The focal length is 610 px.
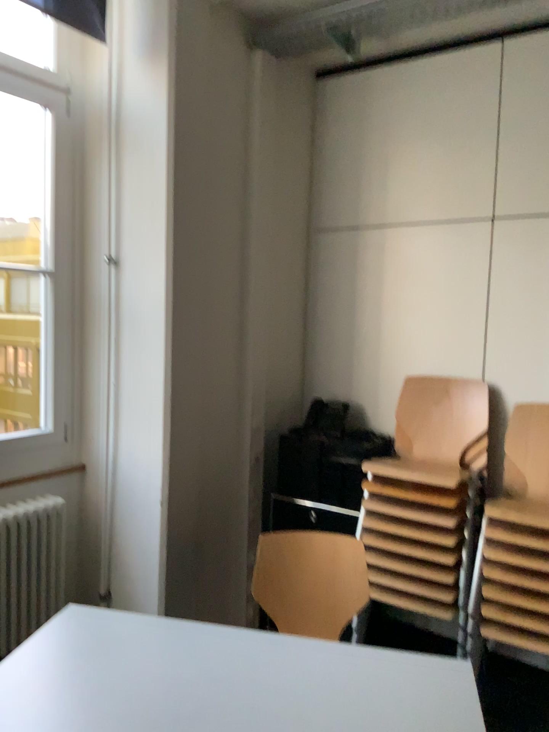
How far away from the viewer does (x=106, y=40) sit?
2.82 metres

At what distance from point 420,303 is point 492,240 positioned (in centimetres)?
45

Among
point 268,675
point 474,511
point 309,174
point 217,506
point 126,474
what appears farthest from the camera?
point 309,174

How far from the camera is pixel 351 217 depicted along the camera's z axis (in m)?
3.33

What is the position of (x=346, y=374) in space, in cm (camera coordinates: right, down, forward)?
(40, 9, 337)

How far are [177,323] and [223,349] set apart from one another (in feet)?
1.22

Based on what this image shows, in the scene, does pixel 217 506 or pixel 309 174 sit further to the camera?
pixel 309 174

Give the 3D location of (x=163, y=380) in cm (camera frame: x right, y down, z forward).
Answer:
(-48, 10, 263)

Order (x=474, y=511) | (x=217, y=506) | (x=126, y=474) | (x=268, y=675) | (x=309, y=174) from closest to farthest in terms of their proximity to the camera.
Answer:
(x=268, y=675)
(x=474, y=511)
(x=126, y=474)
(x=217, y=506)
(x=309, y=174)

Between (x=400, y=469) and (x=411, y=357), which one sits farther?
(x=411, y=357)

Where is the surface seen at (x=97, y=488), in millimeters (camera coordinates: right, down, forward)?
(-839, 624, 2900)

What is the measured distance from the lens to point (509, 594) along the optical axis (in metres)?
2.33

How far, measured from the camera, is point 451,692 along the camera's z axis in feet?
4.98

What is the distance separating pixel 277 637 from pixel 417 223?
7.01ft

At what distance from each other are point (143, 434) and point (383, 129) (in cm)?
199

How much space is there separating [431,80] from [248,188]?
106 cm

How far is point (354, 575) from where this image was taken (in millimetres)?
2309

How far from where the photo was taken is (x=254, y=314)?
3.14 m

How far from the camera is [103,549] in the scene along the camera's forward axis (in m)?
2.94

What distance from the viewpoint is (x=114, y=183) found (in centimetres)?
281

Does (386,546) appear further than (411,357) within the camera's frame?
No

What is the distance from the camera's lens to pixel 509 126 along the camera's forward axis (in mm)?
2822

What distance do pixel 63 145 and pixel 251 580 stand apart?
6.78ft
